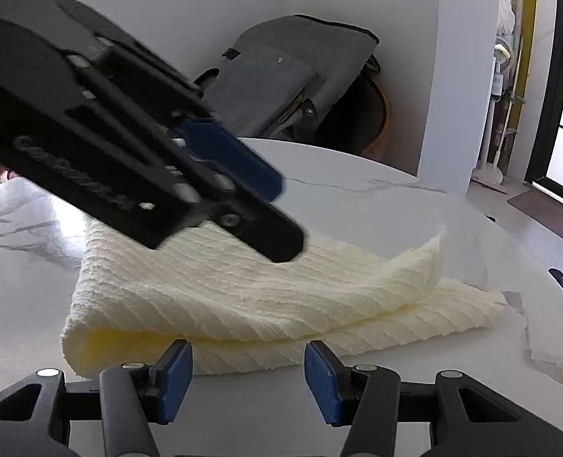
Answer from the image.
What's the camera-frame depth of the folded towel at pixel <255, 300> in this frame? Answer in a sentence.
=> From where the picture was taken, the folded towel at pixel <255, 300> is about 194 mm away.
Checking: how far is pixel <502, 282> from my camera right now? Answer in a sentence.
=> From where the picture was taken, pixel <502, 282> is about 237 mm away.
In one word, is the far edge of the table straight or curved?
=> curved
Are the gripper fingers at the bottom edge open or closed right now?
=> open
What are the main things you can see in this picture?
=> folded cloth, marble-look table, grey bag, robot grippers
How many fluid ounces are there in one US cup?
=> 8 fluid ounces
